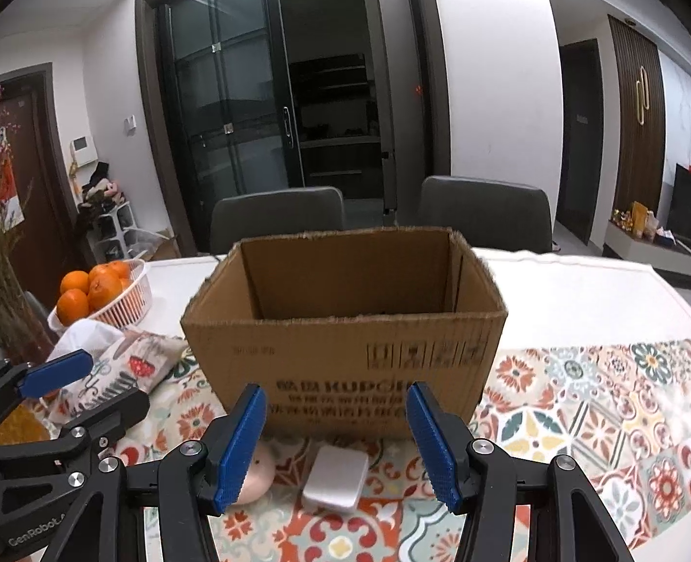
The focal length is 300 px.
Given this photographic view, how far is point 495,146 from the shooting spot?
3.731 feet

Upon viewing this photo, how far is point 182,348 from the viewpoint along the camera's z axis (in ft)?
1.16

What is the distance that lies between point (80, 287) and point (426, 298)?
648 mm

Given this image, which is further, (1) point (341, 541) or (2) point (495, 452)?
(1) point (341, 541)

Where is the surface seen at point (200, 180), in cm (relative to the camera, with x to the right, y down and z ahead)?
(-82.7, -60.0, 152.5)

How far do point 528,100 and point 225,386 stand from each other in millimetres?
1511

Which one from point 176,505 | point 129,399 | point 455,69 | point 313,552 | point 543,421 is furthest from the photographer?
point 455,69

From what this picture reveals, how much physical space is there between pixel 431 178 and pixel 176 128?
4.784ft

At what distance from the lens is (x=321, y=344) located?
18.6 centimetres

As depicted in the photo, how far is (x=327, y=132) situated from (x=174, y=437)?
333.0 cm

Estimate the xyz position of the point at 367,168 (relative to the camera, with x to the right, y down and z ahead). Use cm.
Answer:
(24.1, -120.9, 305.5)

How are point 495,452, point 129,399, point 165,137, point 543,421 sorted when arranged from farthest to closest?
1. point 165,137
2. point 543,421
3. point 129,399
4. point 495,452

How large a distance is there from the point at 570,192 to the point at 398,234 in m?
3.34

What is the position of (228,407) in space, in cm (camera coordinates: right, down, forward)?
(-10.5, 11.3, 23.9)

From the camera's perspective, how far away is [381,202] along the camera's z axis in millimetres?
3116

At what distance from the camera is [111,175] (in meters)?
1.41

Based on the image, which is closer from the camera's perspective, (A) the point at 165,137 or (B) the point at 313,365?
(B) the point at 313,365

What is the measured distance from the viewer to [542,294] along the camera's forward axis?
426mm

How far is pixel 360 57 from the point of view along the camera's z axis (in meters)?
2.52

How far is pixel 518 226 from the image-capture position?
67.7 centimetres

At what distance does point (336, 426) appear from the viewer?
239 millimetres

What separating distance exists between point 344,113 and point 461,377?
3321 mm

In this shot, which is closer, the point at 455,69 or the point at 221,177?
the point at 455,69
